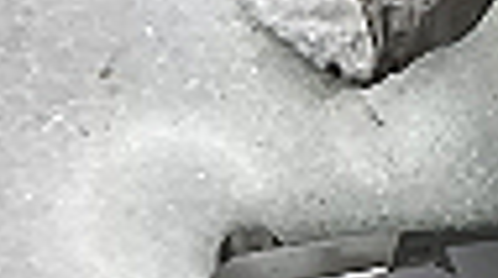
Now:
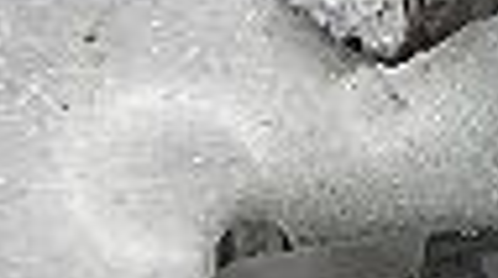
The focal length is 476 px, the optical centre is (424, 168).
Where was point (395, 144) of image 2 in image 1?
[375, 158]
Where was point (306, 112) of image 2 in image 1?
[294, 132]
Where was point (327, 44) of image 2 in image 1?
[311, 72]
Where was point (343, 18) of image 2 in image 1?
[323, 49]
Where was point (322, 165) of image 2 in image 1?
[310, 179]
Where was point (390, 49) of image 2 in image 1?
[364, 73]
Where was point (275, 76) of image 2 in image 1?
[266, 101]
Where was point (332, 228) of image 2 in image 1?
[321, 235]
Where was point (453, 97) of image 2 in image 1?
[427, 115]
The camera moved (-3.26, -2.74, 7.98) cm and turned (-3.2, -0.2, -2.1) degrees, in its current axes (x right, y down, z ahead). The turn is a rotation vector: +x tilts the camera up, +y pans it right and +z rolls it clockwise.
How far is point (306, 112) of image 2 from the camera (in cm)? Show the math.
Match in image 1: (294, 132)
Lens distortion: small
Corrected for the turn = (294, 132) rotated by (3.2, 0.2, 2.1) degrees = (297, 100)
Shift in y = 100 − 112 = -12 px
Pixels from centre = 100 − 168 = -68 px
Depth = (focal length × move down − pixels from centre × move ahead) / shift = (476 × (-2.74) − (-68) × 7.98) / (-12) = (-1304.24 − (-542.64)) / (-12) = -761.6 / (-12) = 63.5 cm
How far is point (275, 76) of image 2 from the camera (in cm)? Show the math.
Match in image 1: (266, 101)
Lens distortion: small
Corrected for the turn = (266, 101) rotated by (3.2, 0.2, 2.1) degrees = (269, 68)
Shift in y = 68 − 76 = -8 px, too small to triangulate
Estimated depth ≈ 60.1 cm
